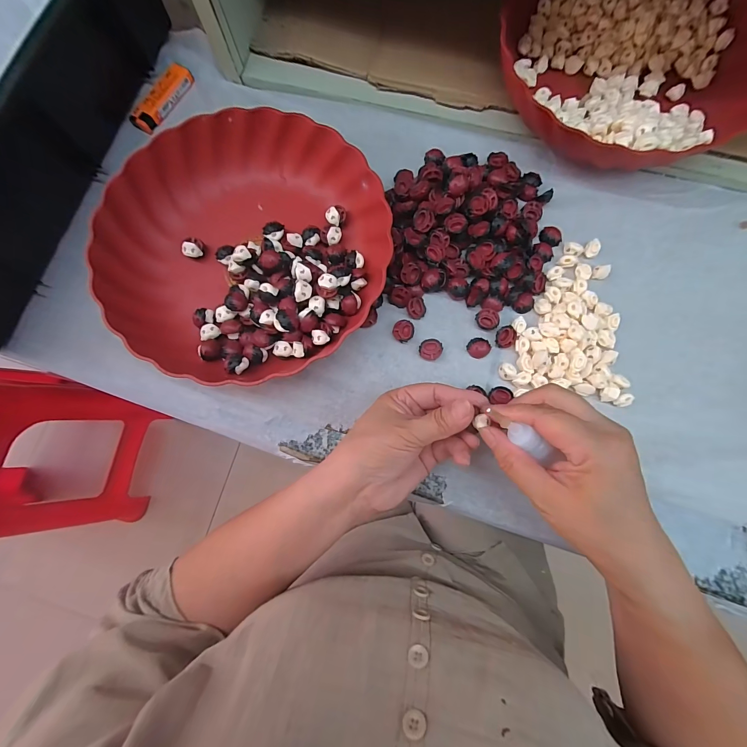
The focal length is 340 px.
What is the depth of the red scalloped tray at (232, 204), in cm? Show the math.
Endpoints: (87, 246), (391, 246)
Physical span ≈ 27.3 cm
Span in pixels = 391 - 87 = 304 px
Distance = focal length * physical span / span in pixels = 340 * 27.3 / 304 = 30.5 cm
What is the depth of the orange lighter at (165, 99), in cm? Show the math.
Endpoints: (186, 68), (137, 128)
Physical span ≈ 8.2 cm
Span in pixels = sqrt((186 - 137)^2 + (128 - 68)^2) = 77 px
Distance = focal length * physical span / span in pixels = 340 * 8.2 / 77 = 36.2 cm
